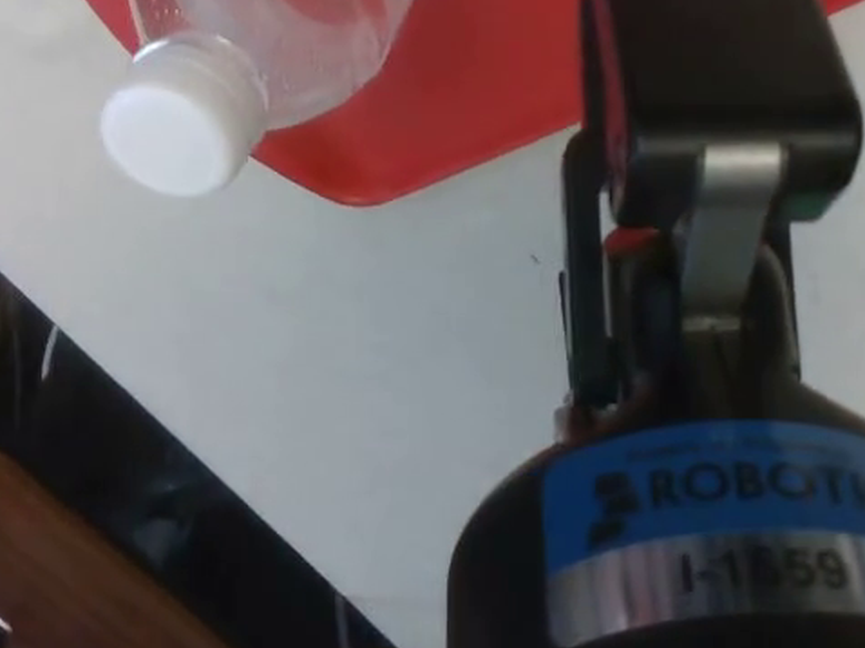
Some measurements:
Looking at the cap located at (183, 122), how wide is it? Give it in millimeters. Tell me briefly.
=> The physical width of the cap located at (183, 122) comes out to 30 mm.
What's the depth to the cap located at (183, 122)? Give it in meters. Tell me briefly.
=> In this image, the depth of the cap located at (183, 122) is roughly 0.24 m.
